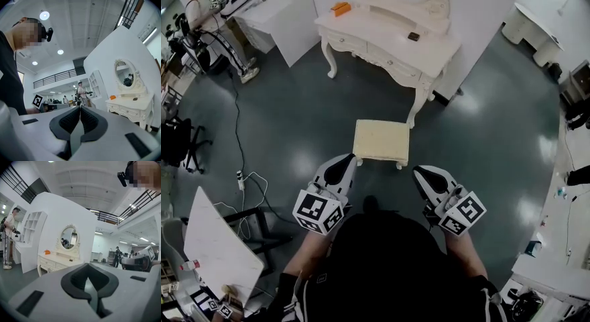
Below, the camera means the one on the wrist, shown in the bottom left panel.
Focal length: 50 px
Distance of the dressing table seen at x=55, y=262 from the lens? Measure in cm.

81.0 centimetres

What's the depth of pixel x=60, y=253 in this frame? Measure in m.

1.116 metres

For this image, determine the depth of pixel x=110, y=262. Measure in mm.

3588 millimetres

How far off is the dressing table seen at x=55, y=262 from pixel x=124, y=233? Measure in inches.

172.0 inches

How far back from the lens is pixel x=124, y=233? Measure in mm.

2671 millimetres

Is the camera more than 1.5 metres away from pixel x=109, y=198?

yes

